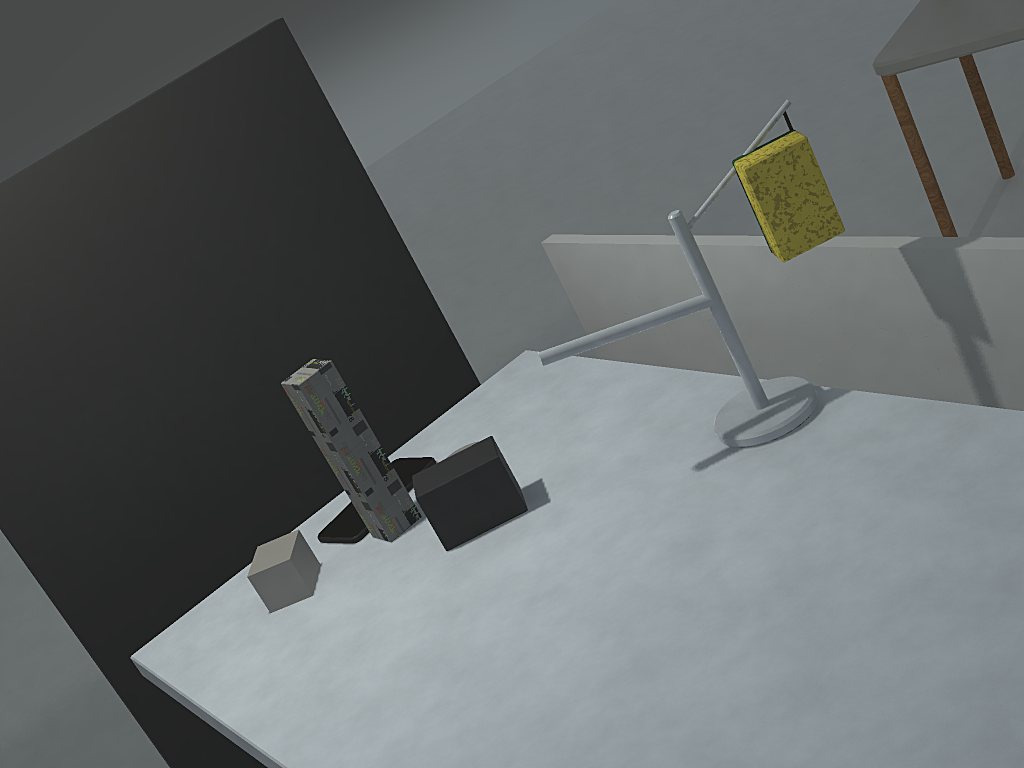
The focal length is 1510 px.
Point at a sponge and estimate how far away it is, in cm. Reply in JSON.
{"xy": [788, 195], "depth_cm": 136.7}
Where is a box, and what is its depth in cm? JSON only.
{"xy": [351, 449], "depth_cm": 158.5}
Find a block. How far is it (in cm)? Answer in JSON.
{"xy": [284, 571], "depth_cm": 158.4}
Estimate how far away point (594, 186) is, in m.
4.698
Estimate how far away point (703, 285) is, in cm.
141.5
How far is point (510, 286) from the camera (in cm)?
424.6
